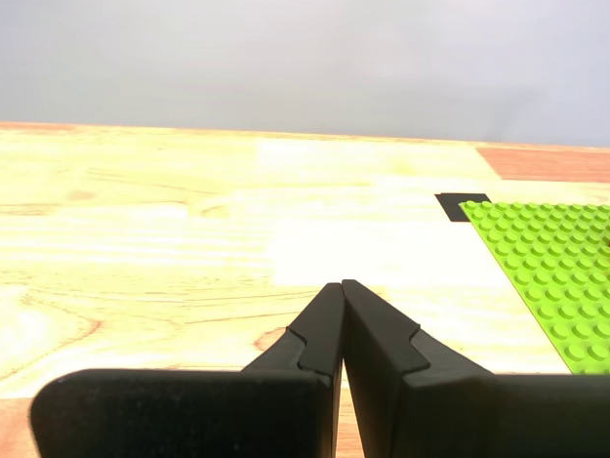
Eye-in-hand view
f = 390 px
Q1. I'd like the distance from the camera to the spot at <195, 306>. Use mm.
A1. Approximately 246 mm.

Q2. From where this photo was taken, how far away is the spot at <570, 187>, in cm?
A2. I'd estimate 41.8 cm.

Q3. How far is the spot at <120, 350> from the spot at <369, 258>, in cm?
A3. About 18.0 cm apart.

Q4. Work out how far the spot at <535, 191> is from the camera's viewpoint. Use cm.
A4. About 40.0 cm.

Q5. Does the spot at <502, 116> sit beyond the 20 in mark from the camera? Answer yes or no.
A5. yes

